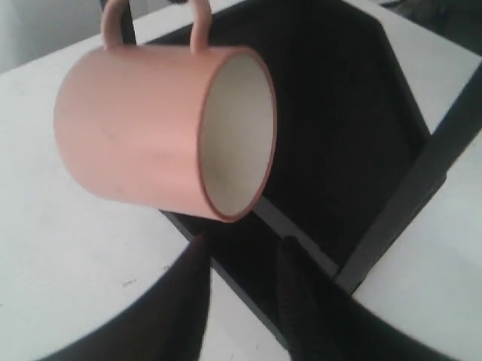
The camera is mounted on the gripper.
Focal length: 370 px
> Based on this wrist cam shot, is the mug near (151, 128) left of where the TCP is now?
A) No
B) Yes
B
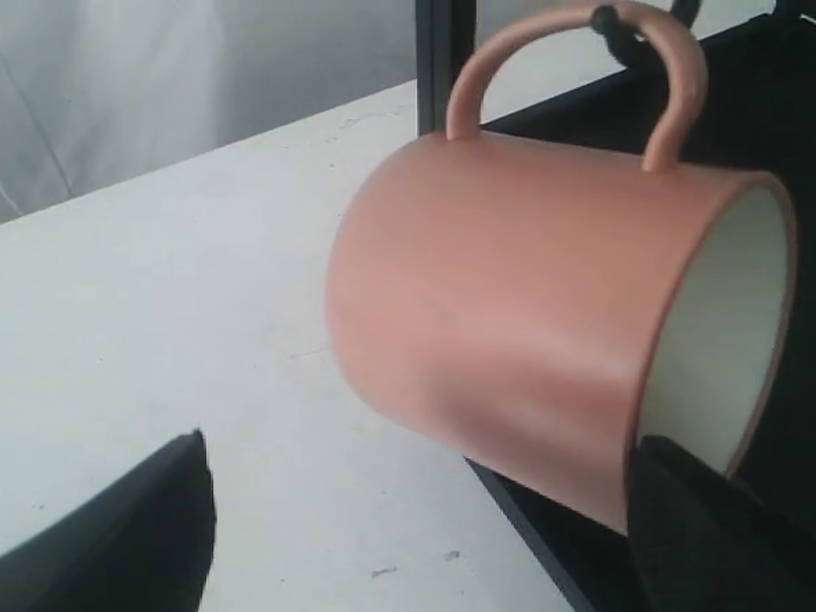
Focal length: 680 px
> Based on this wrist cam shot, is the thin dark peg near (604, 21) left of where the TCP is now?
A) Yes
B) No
B
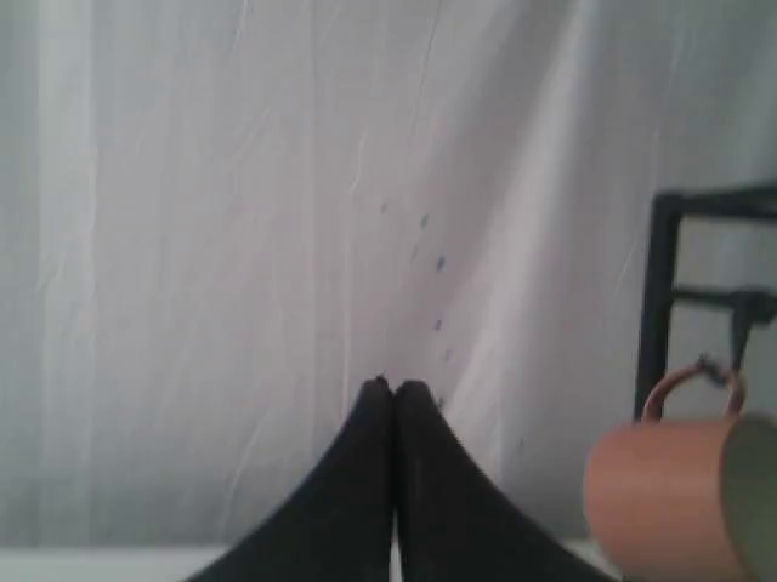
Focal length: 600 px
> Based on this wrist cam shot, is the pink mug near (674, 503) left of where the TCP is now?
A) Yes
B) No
B
